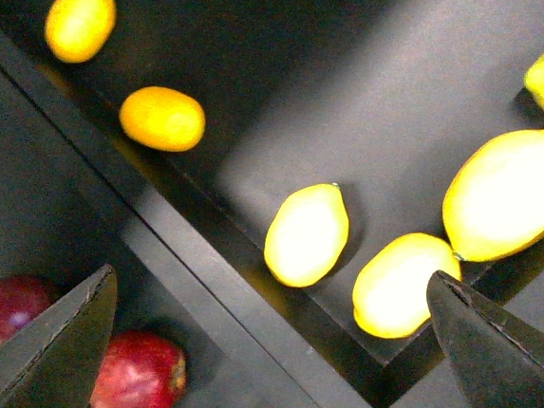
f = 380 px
Operator: In the approach direction, what's the distance between the fingertips and the black divider at 193,250?
Robot: 14.8 centimetres
Operator: Horizontal alignment with the mango at 162,119 requires moving which way, left or right?
Robot: left
Operator: How far is it, along the gripper's heading, from the fingertips to the lemon at 306,234?
Robot: 14.1 centimetres
Operator: How far is the black divider at 193,250 laterally from where the fingertips are?
Robot: left 4.4 centimetres
Operator: Determine if the end effector, advanced 10 centimetres along its pointing direction, would still be short of the mango at 162,119. (Y/N)
Robot: Y
